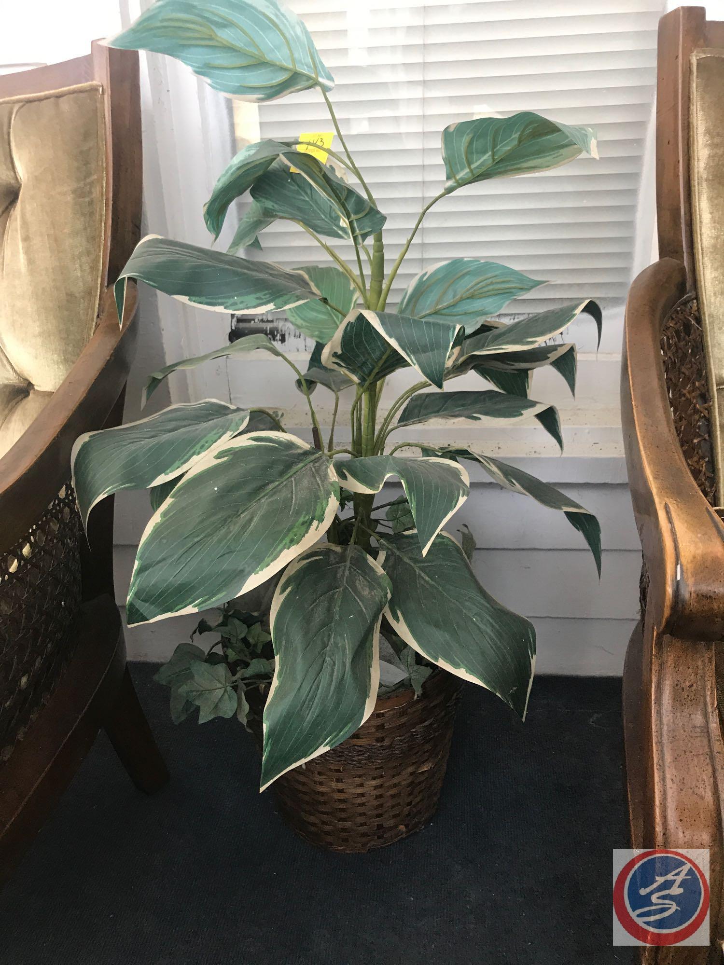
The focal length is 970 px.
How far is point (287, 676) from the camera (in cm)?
98.1
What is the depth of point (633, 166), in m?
1.581
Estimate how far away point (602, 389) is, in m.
1.641
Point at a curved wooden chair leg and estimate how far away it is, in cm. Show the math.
Pixel: (135, 739)
Edge pixels: (123, 670), (151, 793)
Size in pixels = sqrt((151 - 123)**2 + (793 - 670)**2) = 126 px
Real size ~ 18.6 cm
Distance from the camera = focal length * real size / size in pixels = 970 * 18.6 / 126 = 143.2 cm
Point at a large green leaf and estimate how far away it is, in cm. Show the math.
Pixel: (321, 655)
Edge pixels: (263, 788), (350, 545)
Size in pixels = sqrt((350 - 263)**2 + (788 - 545)**2) = 258 px
Real size ~ 26.7 cm
Distance from the camera = focal length * real size / size in pixels = 970 * 26.7 / 258 = 100.4 cm
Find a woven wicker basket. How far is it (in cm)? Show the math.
Pixel: (375, 773)
Edge pixels: (300, 834), (460, 686)
Size in pixels = sqrt((460 - 300)**2 + (834 - 686)**2) = 218 px
Real size ~ 29.1 cm
Distance from the camera = focal length * real size / size in pixels = 970 * 29.1 / 218 = 129.5 cm
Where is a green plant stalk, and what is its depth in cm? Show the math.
Pixel: (405, 251)
Edge pixels: (377, 308), (440, 191)
Size in pixels = sqrt((440 - 377)**2 + (308 - 191)**2) = 133 px
Real size ~ 15.8 cm
Distance from the camera = focal length * real size / size in pixels = 970 * 15.8 / 133 = 115.2 cm
